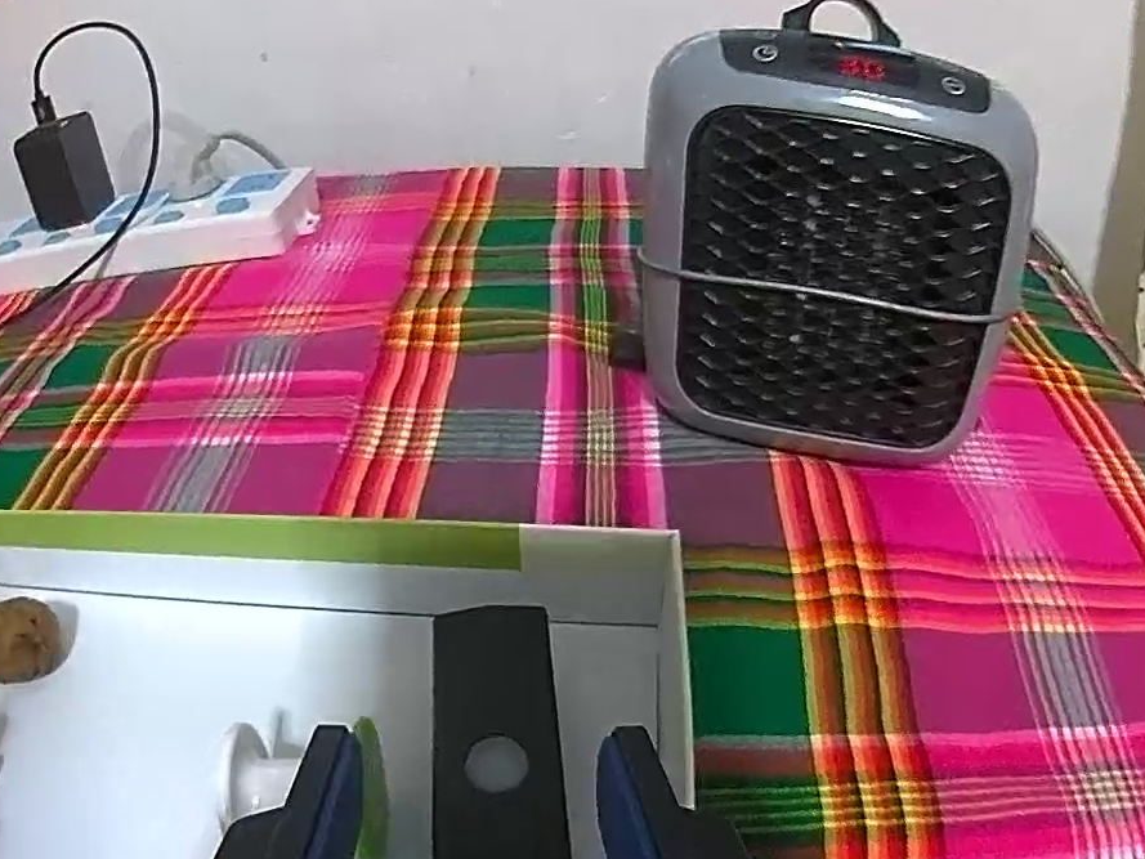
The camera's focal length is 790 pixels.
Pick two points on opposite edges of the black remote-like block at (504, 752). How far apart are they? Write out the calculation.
Real size ≈ 2.6 cm
Edges: (434, 752), (560, 752)
Apparent size = 560 - 434 = 126 px
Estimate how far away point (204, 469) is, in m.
0.266
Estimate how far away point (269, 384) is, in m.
0.300
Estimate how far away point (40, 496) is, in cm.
26.6
